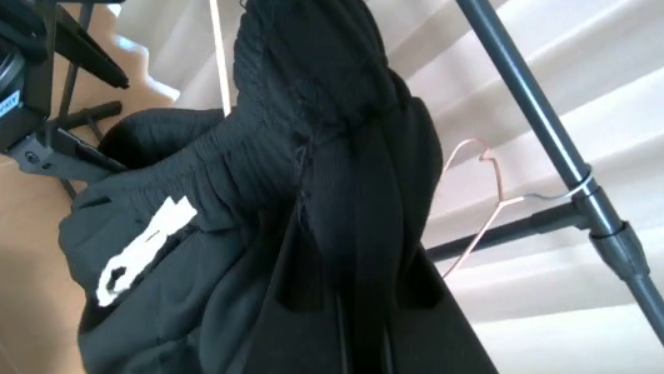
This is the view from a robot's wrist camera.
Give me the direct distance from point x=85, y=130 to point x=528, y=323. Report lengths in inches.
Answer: I get 51.9 in.
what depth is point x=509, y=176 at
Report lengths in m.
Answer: I'd say 0.791 m.
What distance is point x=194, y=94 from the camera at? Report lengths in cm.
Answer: It's 129.9 cm away.
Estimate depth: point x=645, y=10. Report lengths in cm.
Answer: Point x=645, y=10 sits about 55.9 cm away.
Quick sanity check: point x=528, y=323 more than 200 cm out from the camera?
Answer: nope
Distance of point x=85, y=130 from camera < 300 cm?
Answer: yep
